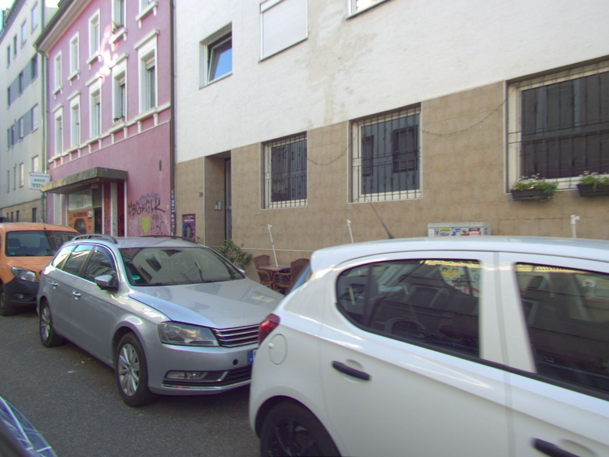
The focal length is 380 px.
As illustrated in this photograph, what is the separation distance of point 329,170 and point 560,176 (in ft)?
12.0

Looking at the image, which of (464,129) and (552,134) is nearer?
(552,134)

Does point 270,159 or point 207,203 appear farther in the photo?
point 207,203

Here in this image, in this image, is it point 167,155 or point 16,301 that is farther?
point 167,155

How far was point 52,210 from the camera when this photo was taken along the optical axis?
63.4ft

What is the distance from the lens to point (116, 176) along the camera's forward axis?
12.8 metres

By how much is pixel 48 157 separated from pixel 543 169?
22512mm

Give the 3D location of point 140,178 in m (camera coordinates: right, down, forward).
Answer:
(-5.30, -1.58, 12.40)

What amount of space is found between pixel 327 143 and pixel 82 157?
45.5 feet

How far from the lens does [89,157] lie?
15619mm

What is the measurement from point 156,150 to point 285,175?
4994mm

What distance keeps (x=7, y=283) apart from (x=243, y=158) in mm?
5027

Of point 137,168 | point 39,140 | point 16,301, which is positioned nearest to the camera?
point 16,301

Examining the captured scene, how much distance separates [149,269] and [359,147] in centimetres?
406

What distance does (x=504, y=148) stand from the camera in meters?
4.95

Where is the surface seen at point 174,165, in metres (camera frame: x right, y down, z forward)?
(-3.69, -1.74, 10.86)

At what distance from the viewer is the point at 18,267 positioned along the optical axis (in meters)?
7.12

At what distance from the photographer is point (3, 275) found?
7.15 m

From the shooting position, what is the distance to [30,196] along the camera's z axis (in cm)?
2294

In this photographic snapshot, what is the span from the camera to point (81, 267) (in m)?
4.60

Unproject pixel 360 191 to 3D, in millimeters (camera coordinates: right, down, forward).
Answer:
(1009, -647, 6826)

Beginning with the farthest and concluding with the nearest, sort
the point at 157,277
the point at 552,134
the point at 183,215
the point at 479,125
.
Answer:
the point at 183,215
the point at 157,277
the point at 479,125
the point at 552,134

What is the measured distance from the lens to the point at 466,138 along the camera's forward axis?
530cm
